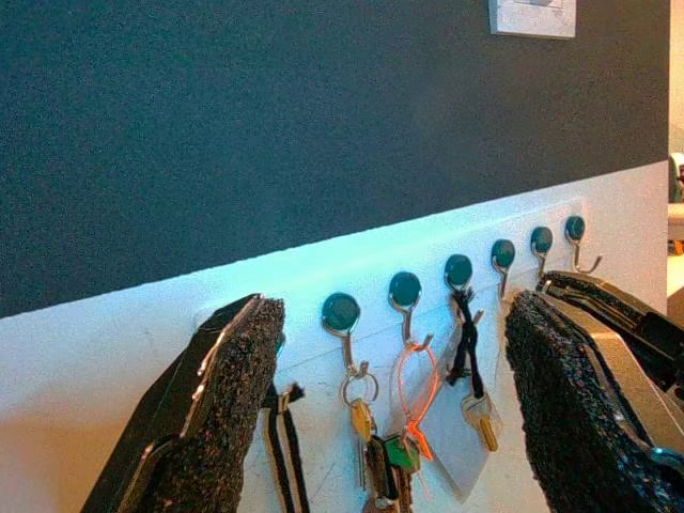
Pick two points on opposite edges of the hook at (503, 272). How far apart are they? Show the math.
Actual size: about 3.9 cm
Endpoints: (503, 239), (503, 299)
Apparent size = 299 - 239 = 60 px
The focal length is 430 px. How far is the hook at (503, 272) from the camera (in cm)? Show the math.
Depth = focal length * actual size / apparent size = 430 * 3.9 / 60 = 27.9 cm
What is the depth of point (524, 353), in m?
0.097
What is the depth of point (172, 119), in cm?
16.8
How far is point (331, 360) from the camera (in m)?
0.209
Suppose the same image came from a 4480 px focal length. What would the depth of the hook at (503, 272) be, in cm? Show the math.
Depth = focal length * actual size / apparent size = 4480 * 3.9 / 60 = 291.2 cm
